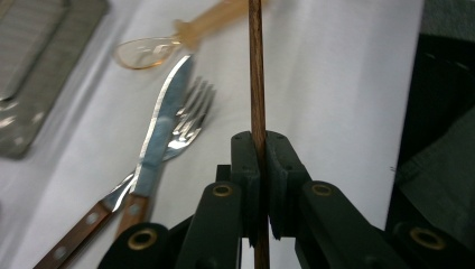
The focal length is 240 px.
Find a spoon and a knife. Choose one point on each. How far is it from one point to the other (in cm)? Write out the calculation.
Spoon: at (142, 53), depth ≈ 19.4 cm
Knife: at (137, 207), depth ≈ 15.3 cm
Difference across the image ≈ 11.2 cm
Depth difference = 19.4 - 15.3 = 4.1 cm
Total distance = √(difference across the image² + depth difference²) = √(11.2² + 4.1²) = 11.9 cm
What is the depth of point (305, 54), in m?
0.185
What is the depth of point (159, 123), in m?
0.171
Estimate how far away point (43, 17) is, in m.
0.156
